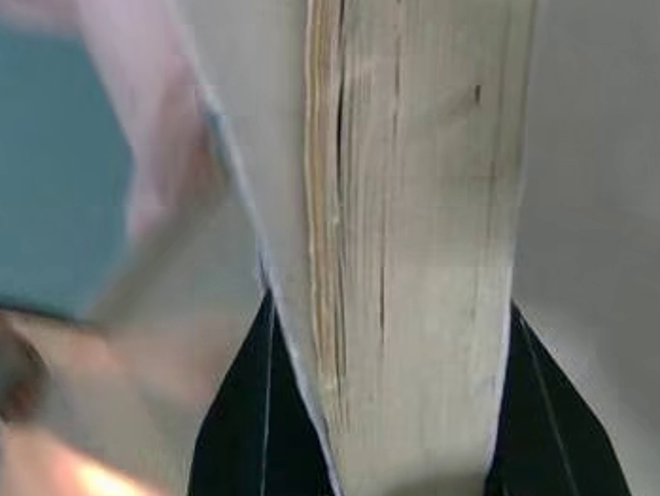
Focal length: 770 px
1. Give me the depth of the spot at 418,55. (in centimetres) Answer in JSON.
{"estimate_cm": 6}
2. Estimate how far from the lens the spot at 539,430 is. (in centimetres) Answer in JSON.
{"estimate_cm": 7}
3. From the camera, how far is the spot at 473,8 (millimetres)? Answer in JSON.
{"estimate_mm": 63}
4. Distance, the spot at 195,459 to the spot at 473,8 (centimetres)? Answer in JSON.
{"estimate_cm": 5}
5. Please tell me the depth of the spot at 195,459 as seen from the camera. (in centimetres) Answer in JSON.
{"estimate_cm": 7}
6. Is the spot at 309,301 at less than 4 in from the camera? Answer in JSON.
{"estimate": true}
